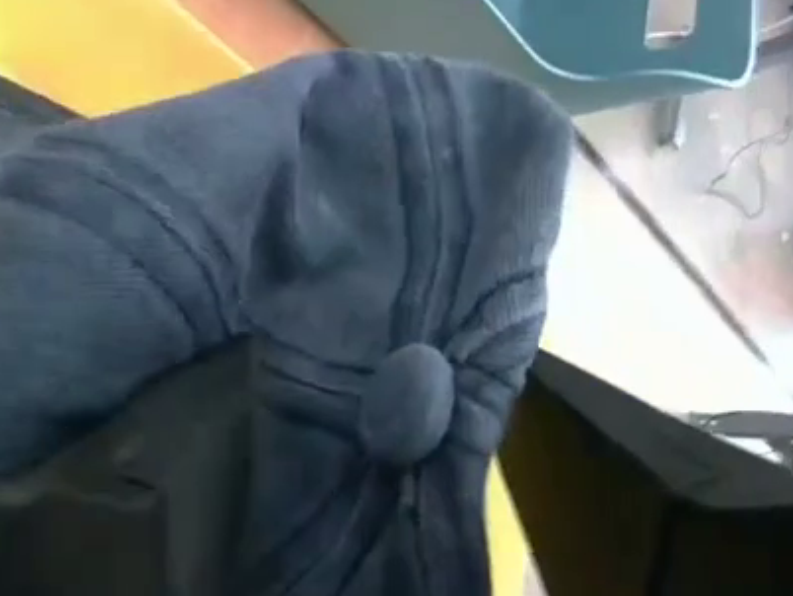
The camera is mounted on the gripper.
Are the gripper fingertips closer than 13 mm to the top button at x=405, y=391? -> nope
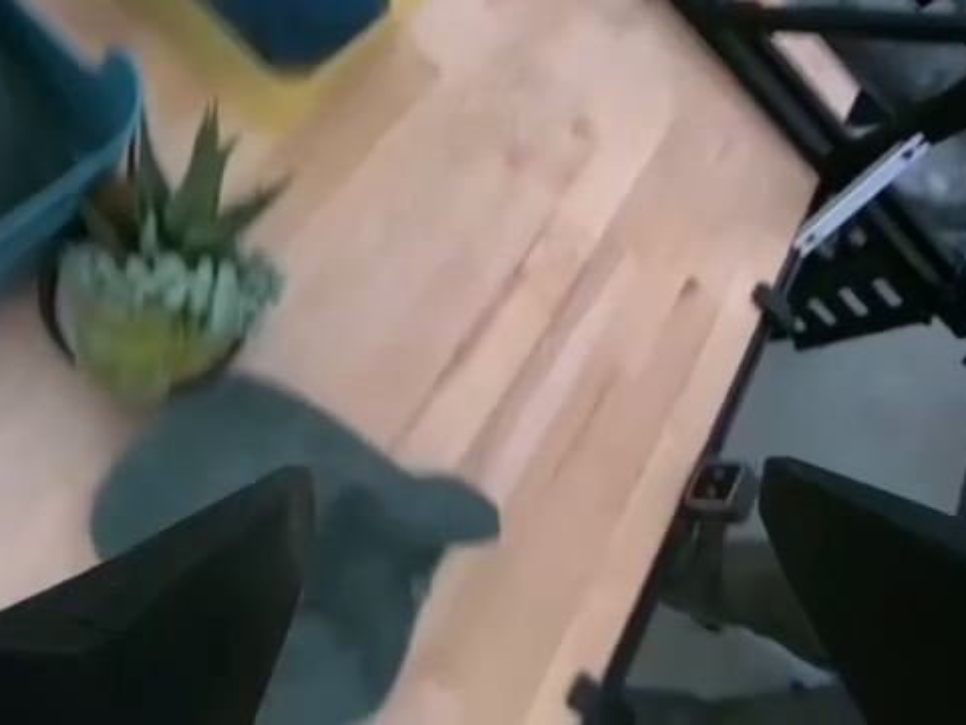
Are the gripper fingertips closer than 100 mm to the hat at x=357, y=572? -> nope
